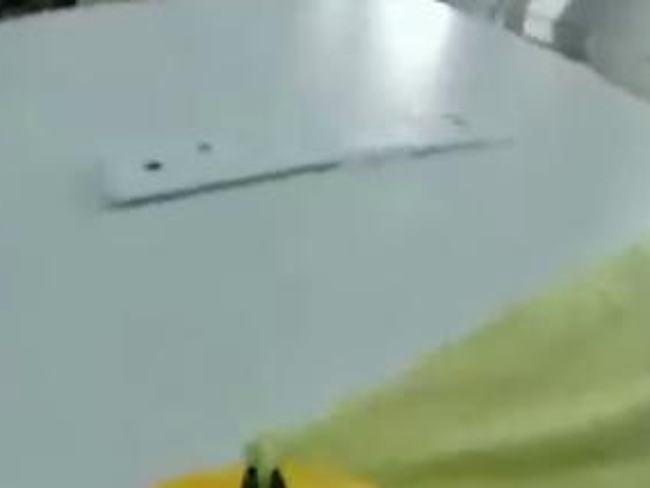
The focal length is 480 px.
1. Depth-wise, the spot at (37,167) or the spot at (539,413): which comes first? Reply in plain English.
The nearer to the camera, of the spot at (37,167) and the spot at (539,413), is the spot at (539,413).
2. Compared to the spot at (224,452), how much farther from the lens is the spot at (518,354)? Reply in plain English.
Behind the spot at (224,452), at a greater camera distance, sits the spot at (518,354), by 4.0 cm.
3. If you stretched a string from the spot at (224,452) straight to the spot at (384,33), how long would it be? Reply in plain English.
The distance of the spot at (224,452) from the spot at (384,33) is about 56.8 cm.
